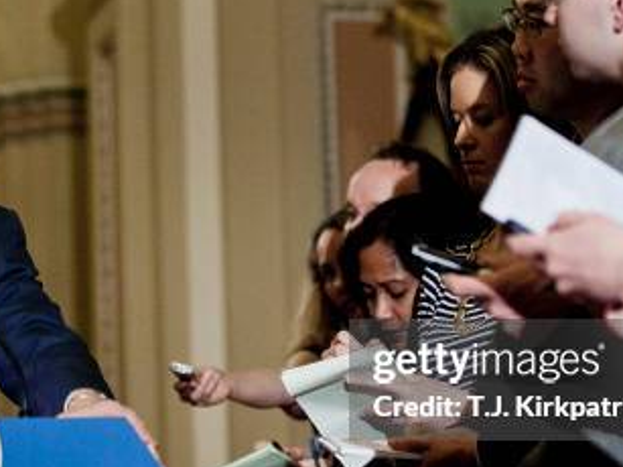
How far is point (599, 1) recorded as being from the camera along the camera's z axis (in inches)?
110

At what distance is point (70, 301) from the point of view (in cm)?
1337

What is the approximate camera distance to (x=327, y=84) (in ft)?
31.8

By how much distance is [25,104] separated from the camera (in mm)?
13964

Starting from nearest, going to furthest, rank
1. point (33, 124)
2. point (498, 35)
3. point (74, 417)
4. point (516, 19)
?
1. point (74, 417)
2. point (516, 19)
3. point (498, 35)
4. point (33, 124)

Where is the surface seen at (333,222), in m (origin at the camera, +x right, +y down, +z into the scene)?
(0.06, -0.03, 5.37)

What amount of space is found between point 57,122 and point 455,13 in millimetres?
6451

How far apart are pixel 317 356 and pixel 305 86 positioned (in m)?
4.59

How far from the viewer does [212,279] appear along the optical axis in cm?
973

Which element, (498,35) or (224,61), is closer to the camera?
(498,35)

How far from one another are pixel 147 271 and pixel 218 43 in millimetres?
1087

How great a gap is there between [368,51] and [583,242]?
7.53 metres

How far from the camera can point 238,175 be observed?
9.63 meters

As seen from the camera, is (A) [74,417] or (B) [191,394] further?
(B) [191,394]

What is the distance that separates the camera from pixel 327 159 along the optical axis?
379 inches

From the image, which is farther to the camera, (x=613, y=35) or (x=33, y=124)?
(x=33, y=124)

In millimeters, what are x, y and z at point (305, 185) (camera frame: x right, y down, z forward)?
(-27, -211, 9584)

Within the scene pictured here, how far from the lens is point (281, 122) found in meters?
9.64

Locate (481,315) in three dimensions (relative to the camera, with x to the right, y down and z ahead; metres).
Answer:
(0.29, 0.14, 3.70)

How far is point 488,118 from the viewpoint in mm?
3959

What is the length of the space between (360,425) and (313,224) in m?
5.70

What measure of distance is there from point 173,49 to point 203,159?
0.53 m

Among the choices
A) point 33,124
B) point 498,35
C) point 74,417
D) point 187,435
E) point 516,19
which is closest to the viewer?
point 74,417
